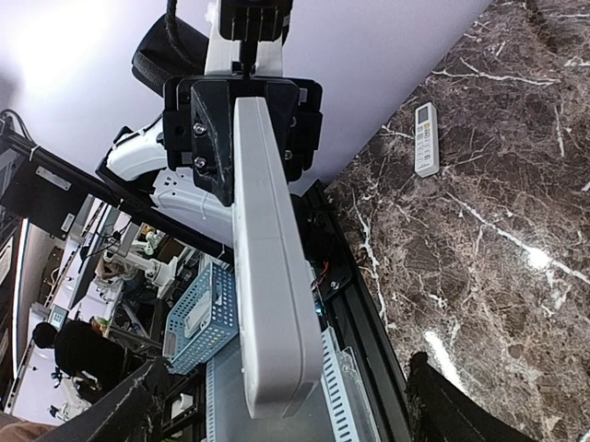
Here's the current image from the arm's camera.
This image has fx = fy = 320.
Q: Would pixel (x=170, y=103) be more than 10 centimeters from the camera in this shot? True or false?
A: True
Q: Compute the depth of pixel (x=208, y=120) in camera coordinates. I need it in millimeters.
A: 150 millimeters
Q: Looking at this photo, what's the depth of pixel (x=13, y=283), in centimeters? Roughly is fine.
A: 369 centimeters
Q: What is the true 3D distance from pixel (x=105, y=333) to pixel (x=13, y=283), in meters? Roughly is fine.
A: 2.73 meters
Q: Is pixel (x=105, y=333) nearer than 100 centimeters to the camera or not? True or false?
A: False
